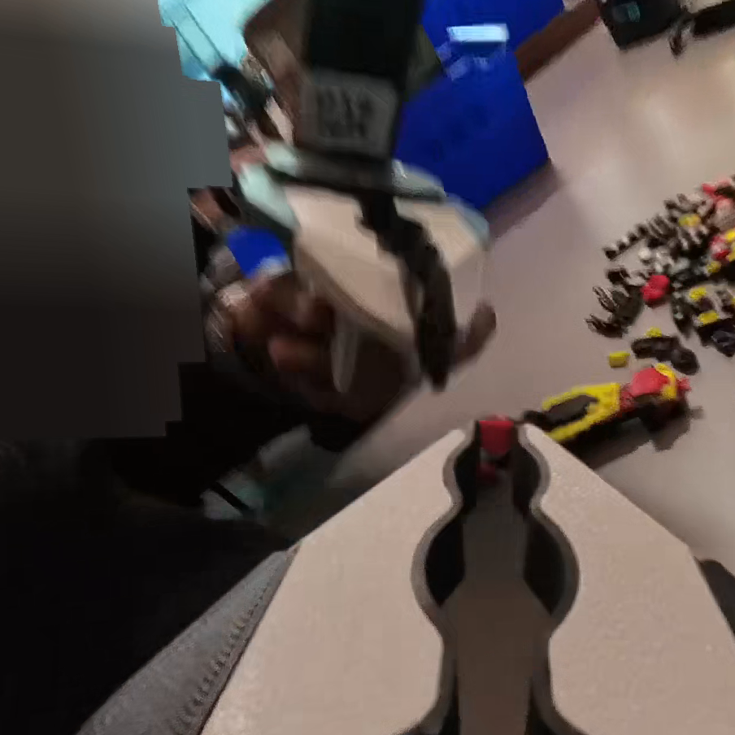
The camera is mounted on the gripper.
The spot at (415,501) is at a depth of 4 inches.
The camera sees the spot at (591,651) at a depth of 3 inches.
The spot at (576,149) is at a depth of 23 inches.
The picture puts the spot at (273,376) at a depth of 14 inches.
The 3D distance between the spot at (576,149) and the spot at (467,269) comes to 17 inches.
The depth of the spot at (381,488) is 4 inches.
